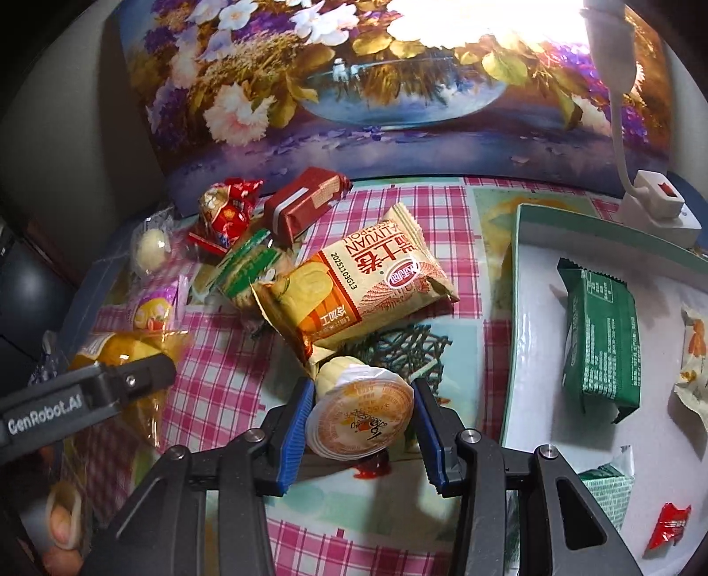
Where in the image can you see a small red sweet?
[671, 525]

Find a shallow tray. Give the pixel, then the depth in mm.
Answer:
[516, 284], 115 mm

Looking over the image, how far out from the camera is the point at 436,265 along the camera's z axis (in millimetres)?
138

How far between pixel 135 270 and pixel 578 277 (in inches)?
15.89

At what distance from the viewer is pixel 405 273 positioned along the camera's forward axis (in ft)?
0.43

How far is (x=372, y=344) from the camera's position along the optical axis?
0.15 m

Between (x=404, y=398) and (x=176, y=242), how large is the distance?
33.2 centimetres

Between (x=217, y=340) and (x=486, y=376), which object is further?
(x=217, y=340)

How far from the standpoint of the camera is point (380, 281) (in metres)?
0.13

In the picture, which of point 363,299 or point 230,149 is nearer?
point 363,299

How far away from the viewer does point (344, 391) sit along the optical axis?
3.89 inches

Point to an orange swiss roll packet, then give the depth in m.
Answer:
[354,288], 0.127 m

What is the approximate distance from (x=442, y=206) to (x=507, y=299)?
0.09m

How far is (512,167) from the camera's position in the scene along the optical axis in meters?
0.18

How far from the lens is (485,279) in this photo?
0.15 metres

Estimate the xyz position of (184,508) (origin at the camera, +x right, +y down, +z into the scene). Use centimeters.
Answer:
(-4.5, 5.1, 4.6)

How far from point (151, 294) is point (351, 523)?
218 millimetres

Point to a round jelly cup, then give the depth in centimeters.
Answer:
(361, 419), 10.4 centimeters

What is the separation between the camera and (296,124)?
0.20 m

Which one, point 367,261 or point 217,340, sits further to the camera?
point 217,340

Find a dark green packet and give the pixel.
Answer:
[602,337]

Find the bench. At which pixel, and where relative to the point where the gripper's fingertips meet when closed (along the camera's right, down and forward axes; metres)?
(443,213), offset (0.062, -0.110, 0.059)

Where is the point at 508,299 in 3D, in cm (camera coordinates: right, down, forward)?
(8.8, -0.7, 14.3)
